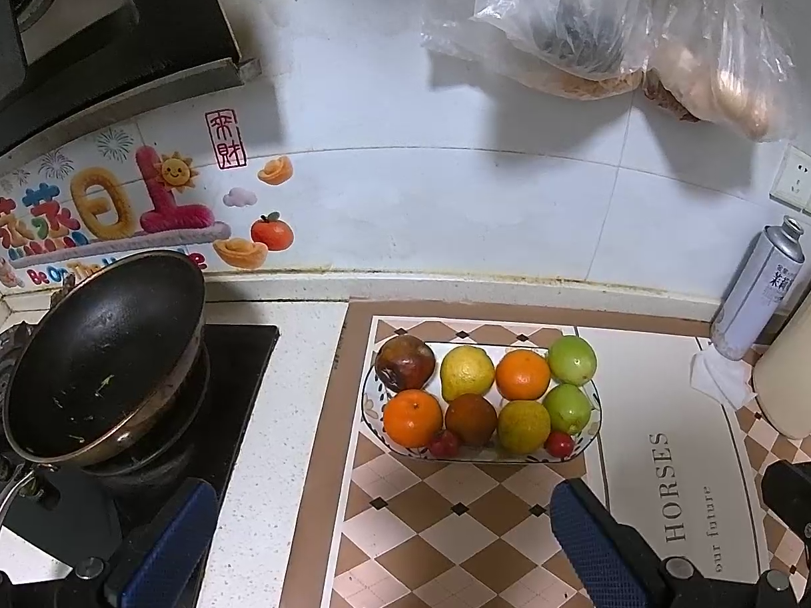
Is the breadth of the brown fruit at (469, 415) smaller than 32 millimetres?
no
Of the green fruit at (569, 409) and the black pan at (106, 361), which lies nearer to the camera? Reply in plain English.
I'd say the green fruit.
